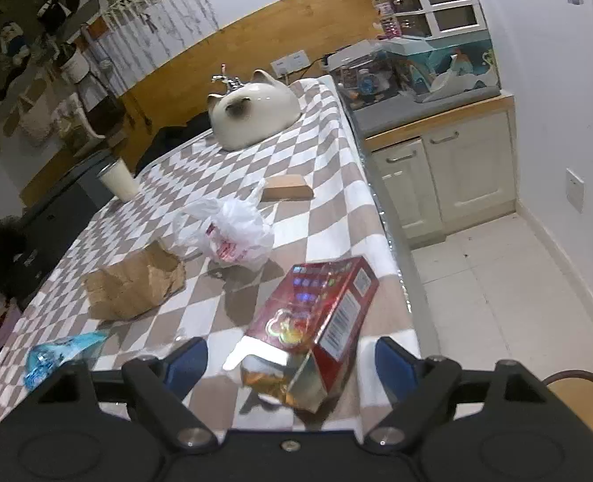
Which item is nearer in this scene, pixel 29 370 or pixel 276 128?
pixel 29 370

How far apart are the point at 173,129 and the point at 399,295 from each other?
138.8 centimetres

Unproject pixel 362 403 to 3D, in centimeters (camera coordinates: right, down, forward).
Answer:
(3.0, 7.4, 13.5)

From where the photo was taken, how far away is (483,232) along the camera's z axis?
115.3 centimetres

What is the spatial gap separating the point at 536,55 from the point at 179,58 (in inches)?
58.00

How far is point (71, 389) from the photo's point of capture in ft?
0.225

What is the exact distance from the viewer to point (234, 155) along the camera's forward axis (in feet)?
1.864

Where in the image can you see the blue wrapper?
(61, 356)

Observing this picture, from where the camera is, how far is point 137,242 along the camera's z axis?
18.48 inches

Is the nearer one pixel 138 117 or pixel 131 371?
pixel 131 371

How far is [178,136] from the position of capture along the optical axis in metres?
1.311

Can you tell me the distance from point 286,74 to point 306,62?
0.111 m

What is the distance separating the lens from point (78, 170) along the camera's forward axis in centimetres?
135.0

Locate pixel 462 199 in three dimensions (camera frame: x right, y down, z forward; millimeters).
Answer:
(619, -162, 1116)

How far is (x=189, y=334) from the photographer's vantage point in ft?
0.791

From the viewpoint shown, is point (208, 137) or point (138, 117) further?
point (138, 117)

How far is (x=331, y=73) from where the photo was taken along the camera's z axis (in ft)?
3.630

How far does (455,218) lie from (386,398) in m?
1.197
